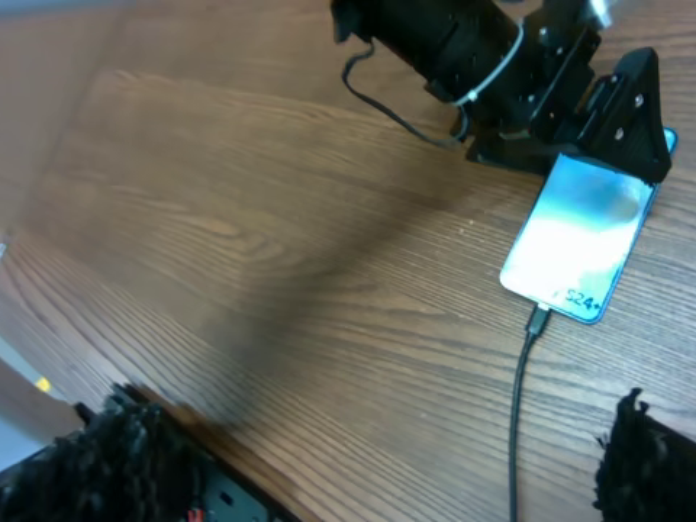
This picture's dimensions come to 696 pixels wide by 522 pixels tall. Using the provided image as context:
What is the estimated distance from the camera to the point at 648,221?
0.324 m

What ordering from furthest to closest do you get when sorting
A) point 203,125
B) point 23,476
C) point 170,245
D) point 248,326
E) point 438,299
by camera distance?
point 203,125
point 170,245
point 248,326
point 438,299
point 23,476

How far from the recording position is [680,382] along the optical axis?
289mm

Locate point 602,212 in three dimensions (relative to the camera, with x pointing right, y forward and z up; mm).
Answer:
(189, 334, 36)

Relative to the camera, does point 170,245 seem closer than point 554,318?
No

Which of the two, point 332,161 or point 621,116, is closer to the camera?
point 621,116

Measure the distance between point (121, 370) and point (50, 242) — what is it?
275mm

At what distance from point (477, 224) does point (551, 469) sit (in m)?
0.194

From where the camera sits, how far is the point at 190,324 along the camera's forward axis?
523 mm

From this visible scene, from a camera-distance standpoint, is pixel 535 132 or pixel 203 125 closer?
pixel 535 132

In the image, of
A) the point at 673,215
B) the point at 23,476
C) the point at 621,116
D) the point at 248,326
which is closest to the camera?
the point at 23,476

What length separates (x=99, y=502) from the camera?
8.1 centimetres

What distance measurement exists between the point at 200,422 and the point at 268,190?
24.8 centimetres

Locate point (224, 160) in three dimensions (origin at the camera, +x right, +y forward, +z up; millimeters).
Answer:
(-147, 575, 121)

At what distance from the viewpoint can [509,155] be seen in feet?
1.128

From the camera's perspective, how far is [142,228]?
2.011 ft

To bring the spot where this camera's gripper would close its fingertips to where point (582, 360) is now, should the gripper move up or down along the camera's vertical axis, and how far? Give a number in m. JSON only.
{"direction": "down", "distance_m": 0.036}

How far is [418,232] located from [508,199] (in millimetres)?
82

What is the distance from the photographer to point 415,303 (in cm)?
39.8

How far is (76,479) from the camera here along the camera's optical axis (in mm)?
73

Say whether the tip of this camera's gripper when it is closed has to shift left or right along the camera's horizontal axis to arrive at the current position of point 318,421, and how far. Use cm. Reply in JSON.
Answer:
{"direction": "left", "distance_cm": 3.3}

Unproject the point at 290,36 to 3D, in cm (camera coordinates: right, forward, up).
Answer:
(-6.9, 58.3, 27.6)

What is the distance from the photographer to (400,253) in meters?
0.419

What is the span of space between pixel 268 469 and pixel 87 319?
338mm

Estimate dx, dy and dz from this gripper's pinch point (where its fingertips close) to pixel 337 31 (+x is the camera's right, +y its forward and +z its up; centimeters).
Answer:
(-1.3, 16.6, 16.2)

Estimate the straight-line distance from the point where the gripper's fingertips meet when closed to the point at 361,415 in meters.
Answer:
0.314

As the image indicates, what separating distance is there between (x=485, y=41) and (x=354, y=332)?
0.259m
